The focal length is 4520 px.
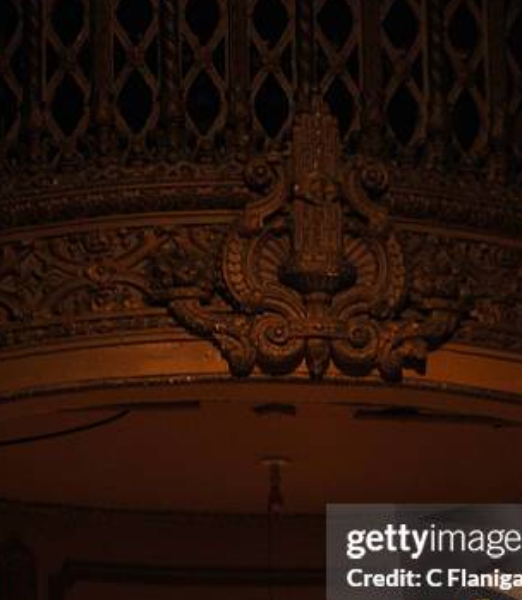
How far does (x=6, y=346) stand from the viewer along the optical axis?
42.4 feet

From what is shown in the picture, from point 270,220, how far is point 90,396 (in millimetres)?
724

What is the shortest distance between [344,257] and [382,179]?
0.27m

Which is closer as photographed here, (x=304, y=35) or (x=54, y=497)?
(x=304, y=35)

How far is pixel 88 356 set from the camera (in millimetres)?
12900

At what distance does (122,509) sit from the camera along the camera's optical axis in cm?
1712

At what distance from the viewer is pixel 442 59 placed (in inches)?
528

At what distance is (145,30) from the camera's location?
13.5 metres

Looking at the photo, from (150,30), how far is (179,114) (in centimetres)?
30

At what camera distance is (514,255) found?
13376 millimetres

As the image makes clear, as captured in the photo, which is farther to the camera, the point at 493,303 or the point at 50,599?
the point at 50,599

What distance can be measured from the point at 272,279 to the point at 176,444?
2.45 m

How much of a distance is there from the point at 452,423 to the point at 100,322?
2.33m

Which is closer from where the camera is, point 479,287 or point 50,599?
point 479,287

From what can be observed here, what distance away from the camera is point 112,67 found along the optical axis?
43.4ft

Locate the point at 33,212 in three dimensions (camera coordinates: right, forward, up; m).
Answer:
(-0.66, 13.04, 0.25)

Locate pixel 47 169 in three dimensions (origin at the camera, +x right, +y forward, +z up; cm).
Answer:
(-62, 1310, 38)

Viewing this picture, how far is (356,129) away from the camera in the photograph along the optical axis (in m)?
13.2

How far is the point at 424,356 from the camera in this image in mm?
12946

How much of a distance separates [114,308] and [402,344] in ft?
2.73

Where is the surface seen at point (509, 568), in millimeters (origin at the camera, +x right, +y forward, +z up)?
(909, 16530, -982)
